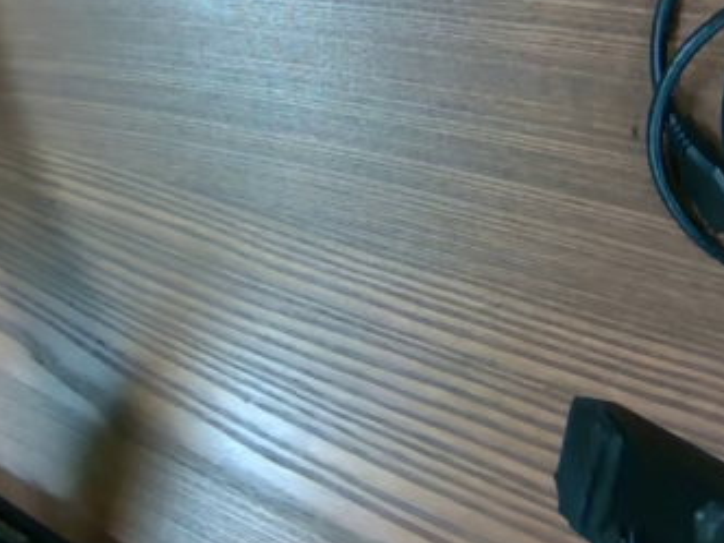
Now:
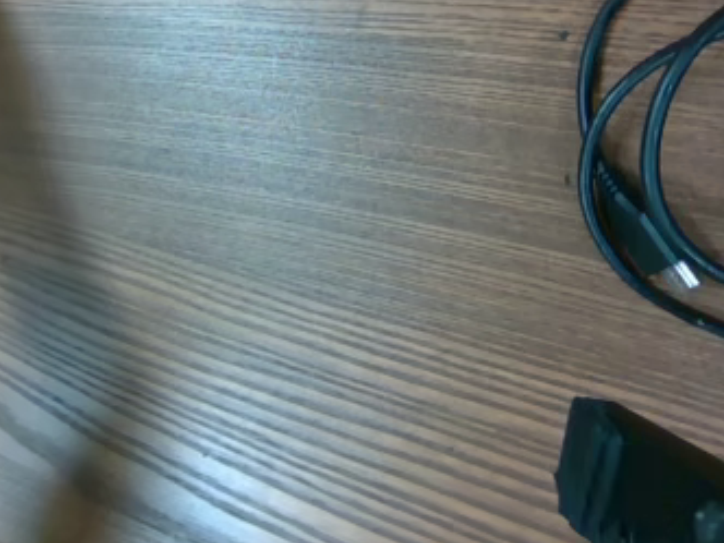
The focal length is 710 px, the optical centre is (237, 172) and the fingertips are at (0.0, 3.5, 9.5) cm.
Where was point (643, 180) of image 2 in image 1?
out of view
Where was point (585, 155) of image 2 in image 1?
[656, 107]
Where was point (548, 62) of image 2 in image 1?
[621, 8]
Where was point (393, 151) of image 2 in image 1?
[451, 100]
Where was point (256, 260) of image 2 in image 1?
[304, 209]
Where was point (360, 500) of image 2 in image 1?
[402, 451]
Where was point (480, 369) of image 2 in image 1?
[533, 325]
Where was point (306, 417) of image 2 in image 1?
[349, 367]
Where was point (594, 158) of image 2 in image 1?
[665, 110]
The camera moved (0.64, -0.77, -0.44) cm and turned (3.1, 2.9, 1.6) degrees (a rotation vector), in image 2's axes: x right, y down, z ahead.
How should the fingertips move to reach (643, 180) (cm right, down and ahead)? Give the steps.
Same point in image 1: out of view, so can't triangulate
Estimated depth ≈ 25.4 cm
Right of the camera ≈ 14.7 cm
Down from the camera ≈ 0.3 cm
From the fingertips = (right, down, depth) − fingertips = (14.7, 0.3, 25.4) − (0.0, 3.5, 9.5) = (14.7, -3.2, 15.9) cm
Is that point where the fingertips would close? no
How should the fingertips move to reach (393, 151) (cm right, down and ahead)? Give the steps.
Same point in image 1: (451, 100)
Lens distortion: small
Without the rotation = (451, 100) rotated by (-3.1, -2.9, -1.6) degrees = (410, 134)
Shift in x = 410 − 393 = 17 px
Pixels from centre = 410 − 237 = 173 px
Depth = (focal length × move right − pixels from centre × move ahead) / shift = (710 × 0.64 − 173 × (-0.44)) / 17 = (454.4 − (-76.12)) / 17 = 530.52 / 17 = 31.2 cm
Right of the camera = (x − centre x) × depth / focal length = (393 − 237) × 31.2 / 710 = 6.9 cm
Down from the camera = (y − centre y) × depth / focal length = (151 − 172) × 31.2 / 710 = -0.9 cm
From the fingertips = (right, down, depth) − fingertips = (6.9, -0.9, 31.2) − (0.0, 3.5, 9.5) = (6.9, -4.4, 21.7) cm
Is that point where the fingertips would close? no
